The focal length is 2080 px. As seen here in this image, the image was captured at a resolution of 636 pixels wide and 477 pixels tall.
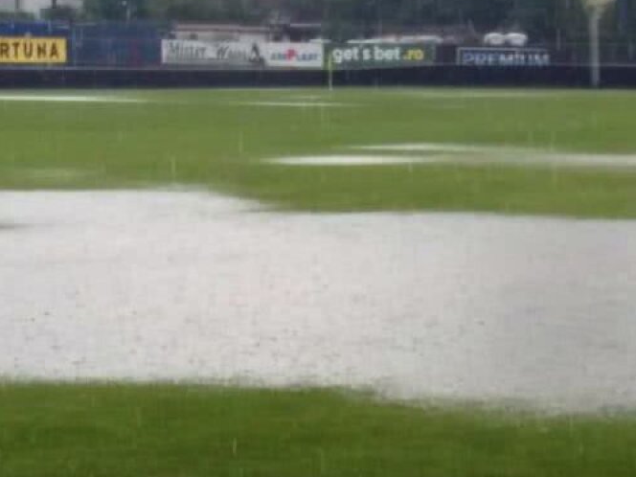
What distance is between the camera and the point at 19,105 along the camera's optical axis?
5495cm

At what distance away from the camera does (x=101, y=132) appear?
41.7m

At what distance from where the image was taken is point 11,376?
511 inches

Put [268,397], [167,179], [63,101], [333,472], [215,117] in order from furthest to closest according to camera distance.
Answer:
[63,101] → [215,117] → [167,179] → [268,397] → [333,472]

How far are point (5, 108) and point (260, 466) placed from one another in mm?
44018

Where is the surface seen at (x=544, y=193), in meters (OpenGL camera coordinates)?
(2.89, 0.58, -26.43)

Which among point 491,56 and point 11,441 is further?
point 491,56

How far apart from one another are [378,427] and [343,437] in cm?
30

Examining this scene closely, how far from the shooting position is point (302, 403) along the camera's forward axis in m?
11.9

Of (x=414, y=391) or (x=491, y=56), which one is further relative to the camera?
(x=491, y=56)

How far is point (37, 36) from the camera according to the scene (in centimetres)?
7425

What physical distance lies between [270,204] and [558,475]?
51.5 feet

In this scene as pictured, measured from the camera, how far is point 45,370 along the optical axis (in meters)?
13.3

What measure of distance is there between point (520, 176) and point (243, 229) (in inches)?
311

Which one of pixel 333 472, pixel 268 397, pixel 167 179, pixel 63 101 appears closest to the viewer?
pixel 333 472

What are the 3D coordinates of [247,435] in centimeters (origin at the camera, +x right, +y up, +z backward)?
(-37, -103, -1096)

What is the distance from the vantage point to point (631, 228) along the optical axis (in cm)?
2190

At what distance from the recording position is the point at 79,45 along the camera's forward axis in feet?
247

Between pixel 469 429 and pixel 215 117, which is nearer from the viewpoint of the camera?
pixel 469 429

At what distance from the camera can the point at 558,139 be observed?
38.1 meters

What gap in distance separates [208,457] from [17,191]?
59.0 feet

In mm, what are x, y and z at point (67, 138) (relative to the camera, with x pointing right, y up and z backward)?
(-4780, 1913, -39943)

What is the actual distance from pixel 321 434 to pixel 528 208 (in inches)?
540
